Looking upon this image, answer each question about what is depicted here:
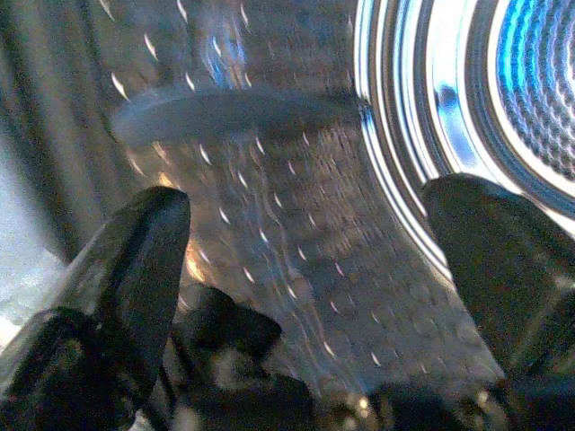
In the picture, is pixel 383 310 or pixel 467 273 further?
pixel 383 310

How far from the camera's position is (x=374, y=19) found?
444 millimetres

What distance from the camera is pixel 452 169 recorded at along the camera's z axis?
460mm

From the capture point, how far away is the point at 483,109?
16.87 inches

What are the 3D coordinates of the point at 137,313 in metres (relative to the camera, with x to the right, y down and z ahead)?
(-0.027, 0.019, 0.064)

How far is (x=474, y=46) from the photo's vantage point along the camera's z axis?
412mm

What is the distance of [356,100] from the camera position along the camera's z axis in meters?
0.474

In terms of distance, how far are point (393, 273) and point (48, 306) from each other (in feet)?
1.340

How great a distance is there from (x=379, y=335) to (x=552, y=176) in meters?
0.267

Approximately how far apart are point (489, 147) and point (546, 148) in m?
0.058

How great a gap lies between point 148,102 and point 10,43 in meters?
0.082

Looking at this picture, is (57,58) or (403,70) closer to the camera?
(57,58)

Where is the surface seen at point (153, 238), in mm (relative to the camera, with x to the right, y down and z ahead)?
(-27, 6, 71)

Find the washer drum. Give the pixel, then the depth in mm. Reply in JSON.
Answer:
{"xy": [449, 127], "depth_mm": 452}

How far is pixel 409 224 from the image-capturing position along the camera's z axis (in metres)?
0.466

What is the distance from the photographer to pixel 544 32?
1.231 ft

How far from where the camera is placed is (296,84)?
47.1 centimetres

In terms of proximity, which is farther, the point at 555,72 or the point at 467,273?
the point at 555,72
